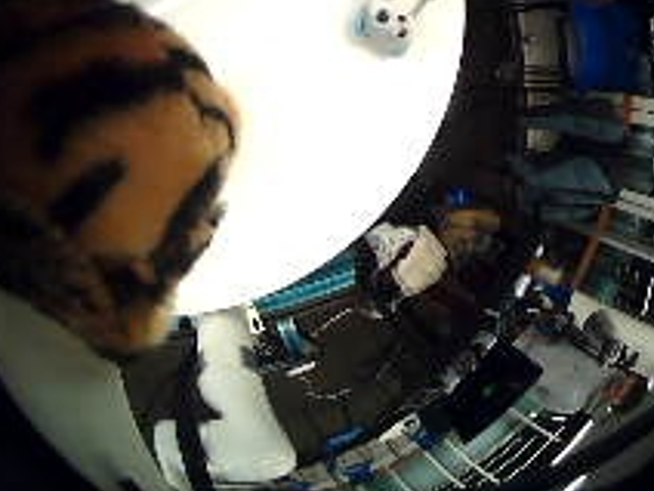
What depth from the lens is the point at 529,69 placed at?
109.9 cm

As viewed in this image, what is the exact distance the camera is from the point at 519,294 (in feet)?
3.148

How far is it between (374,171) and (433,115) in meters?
0.155

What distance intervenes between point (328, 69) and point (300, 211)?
0.689 feet

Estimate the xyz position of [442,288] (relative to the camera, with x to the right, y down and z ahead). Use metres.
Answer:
(0.819, 0.362, 1.628)

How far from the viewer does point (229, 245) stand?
341 millimetres

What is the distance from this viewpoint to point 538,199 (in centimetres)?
106.8

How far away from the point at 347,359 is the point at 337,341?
1.263ft

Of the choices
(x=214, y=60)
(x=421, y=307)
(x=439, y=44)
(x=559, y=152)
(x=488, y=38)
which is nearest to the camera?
(x=214, y=60)

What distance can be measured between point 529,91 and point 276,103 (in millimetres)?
1546

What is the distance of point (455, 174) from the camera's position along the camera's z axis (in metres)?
1.493

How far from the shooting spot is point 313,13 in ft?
0.631

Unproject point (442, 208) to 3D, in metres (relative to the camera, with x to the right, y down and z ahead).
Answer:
(0.650, -0.175, 1.206)

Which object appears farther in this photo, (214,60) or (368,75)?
(368,75)

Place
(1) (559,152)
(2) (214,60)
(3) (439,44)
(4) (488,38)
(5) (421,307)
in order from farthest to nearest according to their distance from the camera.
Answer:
1. (5) (421,307)
2. (4) (488,38)
3. (1) (559,152)
4. (3) (439,44)
5. (2) (214,60)

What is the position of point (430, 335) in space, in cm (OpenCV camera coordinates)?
(61.5, 60.4, 141.1)

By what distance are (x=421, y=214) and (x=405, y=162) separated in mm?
1063

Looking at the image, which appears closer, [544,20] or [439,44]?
[439,44]

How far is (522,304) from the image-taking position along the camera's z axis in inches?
39.99

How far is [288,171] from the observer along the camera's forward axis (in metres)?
0.308

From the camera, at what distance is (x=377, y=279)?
4.382ft

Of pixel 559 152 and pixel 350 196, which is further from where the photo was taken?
pixel 559 152

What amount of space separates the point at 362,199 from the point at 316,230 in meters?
0.091
